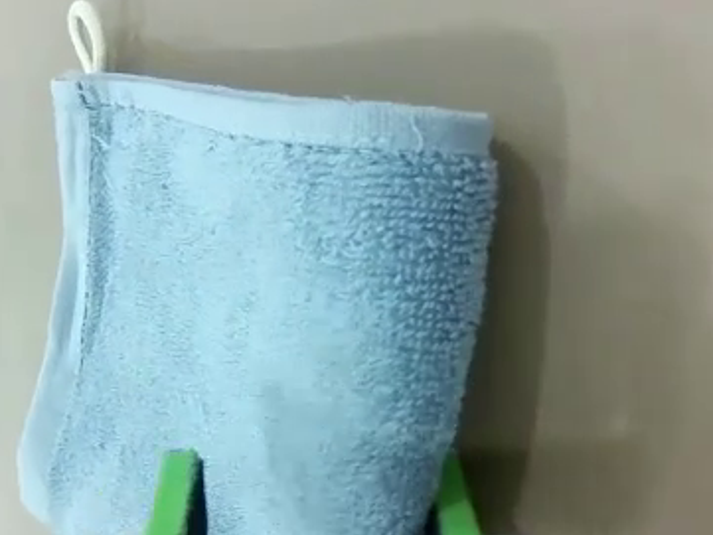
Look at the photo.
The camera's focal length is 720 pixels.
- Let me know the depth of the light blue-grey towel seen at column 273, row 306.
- Somewhere near 14.5 centimeters.
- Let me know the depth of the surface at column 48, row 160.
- Somewhere near 27.8 centimeters.
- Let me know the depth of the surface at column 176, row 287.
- Somewhere near 17.9 centimeters.
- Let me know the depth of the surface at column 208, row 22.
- Somewhere near 19.0 centimeters.
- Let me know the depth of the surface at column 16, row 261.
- Somewhere near 32.4 centimeters.
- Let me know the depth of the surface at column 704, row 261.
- Somewhere near 10.9 centimeters.
